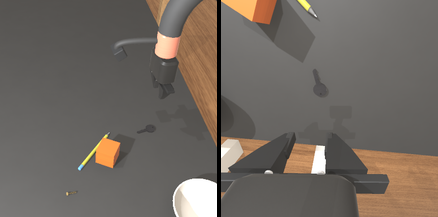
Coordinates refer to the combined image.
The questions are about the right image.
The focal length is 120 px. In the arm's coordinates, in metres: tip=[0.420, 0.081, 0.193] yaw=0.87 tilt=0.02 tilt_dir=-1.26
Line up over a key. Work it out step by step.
Key: at (318, 85)
Spot straight below the gripper: (322, 91)
Gap right in the image ~ -0.005 m
Gap up in the image ~ 0.013 m
Image right, in the arm's axes = (cos(yaw), sin(yaw)) = (cos(0.87), sin(0.87)) = (0.645, 0.764)
Image up, in the arm's axes = (-sin(yaw), cos(yaw)) = (-0.764, 0.645)
Move = gap right * image right + gap up * image up = -0.005 * (0.645, 0.764) + 0.013 * (-0.764, 0.645) = (-0.013, 0.005) m
Goal = tip + move = (0.420, 0.081) + (-0.013, 0.005) = (0.407, 0.086) m
Length of the move = sqrt((-0.013)**2 + 0.005**2) = 0.014 m
Already lined up (within 0.02 m)? 0.014 < 0.02, so yes
